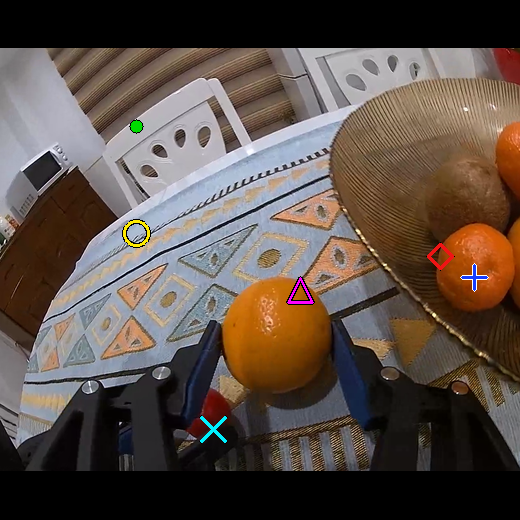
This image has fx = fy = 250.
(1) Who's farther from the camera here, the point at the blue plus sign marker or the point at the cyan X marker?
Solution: The point at the cyan X marker
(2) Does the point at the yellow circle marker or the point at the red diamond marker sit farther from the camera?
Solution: The point at the yellow circle marker
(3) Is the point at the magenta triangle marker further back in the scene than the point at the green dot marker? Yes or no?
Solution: No
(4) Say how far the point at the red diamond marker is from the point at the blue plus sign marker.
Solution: 21 millimetres
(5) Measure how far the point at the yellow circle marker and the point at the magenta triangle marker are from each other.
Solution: 332 millimetres
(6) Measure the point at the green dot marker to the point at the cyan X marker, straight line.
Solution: 668 millimetres
